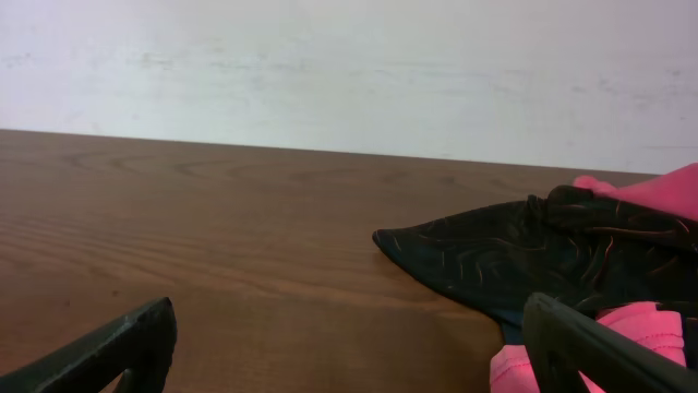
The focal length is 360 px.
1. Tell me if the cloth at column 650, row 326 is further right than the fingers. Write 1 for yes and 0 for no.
1
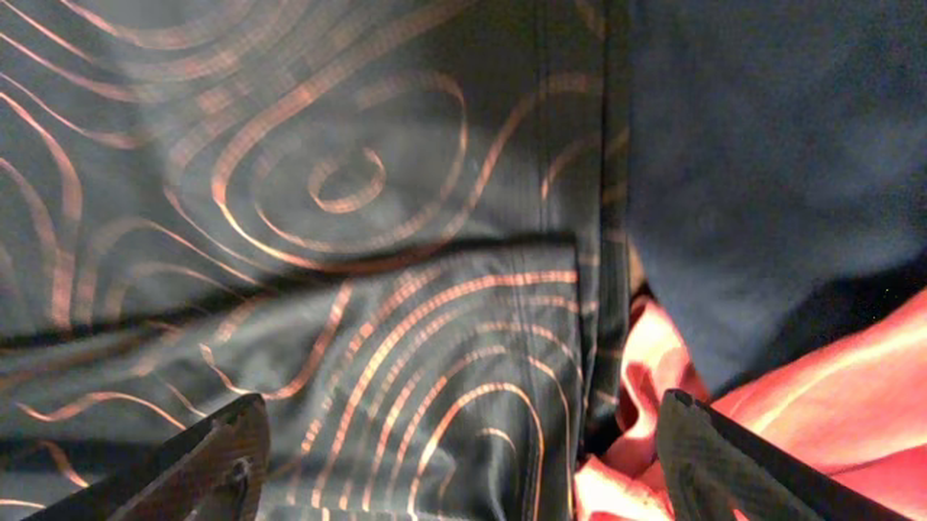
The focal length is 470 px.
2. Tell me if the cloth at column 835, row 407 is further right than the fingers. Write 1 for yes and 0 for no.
1
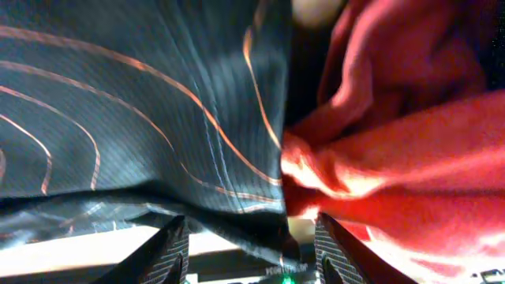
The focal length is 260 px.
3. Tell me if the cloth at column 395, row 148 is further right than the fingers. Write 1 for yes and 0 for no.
1
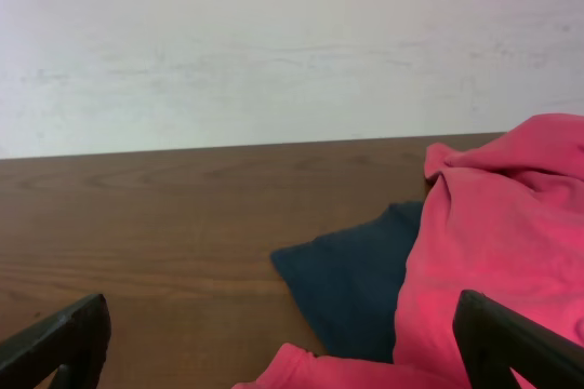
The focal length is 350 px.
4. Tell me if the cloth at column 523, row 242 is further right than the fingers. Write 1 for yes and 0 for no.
1
